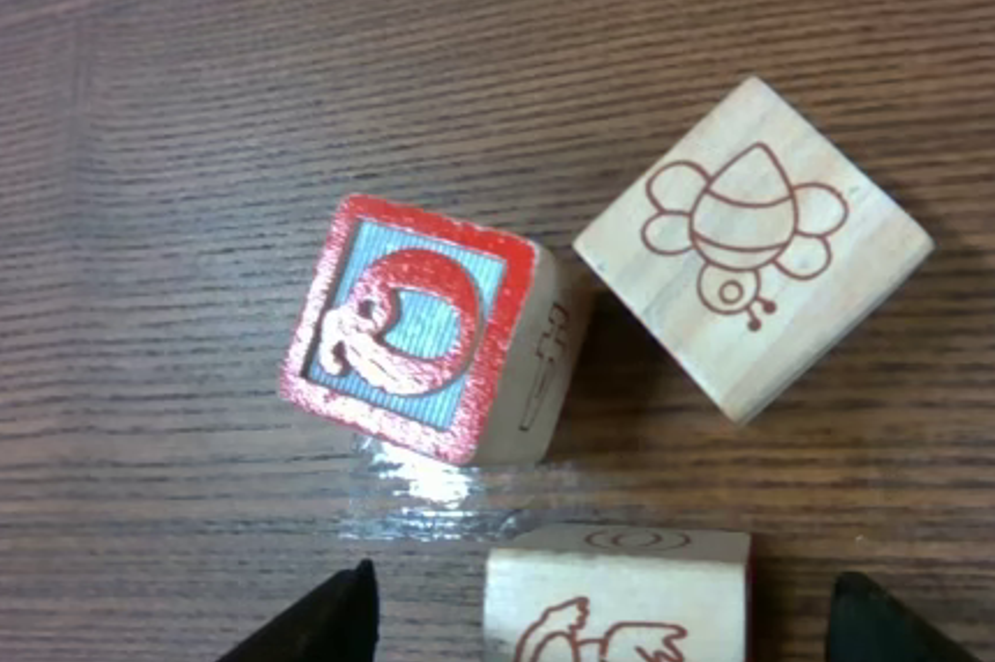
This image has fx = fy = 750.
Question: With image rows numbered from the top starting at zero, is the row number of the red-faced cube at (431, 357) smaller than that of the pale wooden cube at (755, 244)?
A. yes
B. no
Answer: B.

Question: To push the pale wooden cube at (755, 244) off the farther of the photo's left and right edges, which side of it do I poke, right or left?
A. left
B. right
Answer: B.

